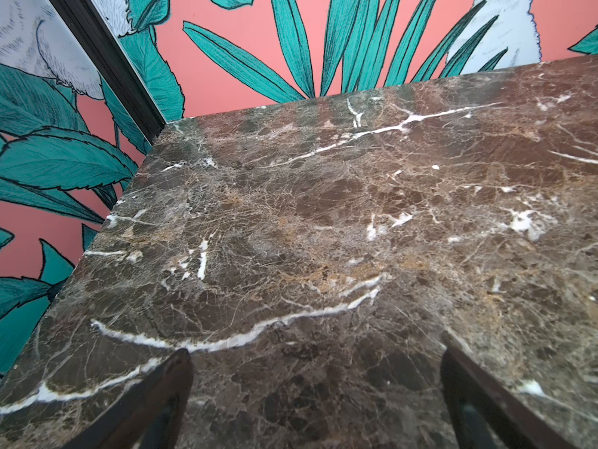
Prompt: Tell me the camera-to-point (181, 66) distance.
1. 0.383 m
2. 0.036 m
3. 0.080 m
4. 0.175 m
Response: 1.

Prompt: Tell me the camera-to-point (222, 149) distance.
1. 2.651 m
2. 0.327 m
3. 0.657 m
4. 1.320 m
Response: 2.

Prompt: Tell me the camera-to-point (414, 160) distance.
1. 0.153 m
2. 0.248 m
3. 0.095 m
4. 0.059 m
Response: 2.

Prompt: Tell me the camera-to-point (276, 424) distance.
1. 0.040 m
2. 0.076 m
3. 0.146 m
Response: 3.

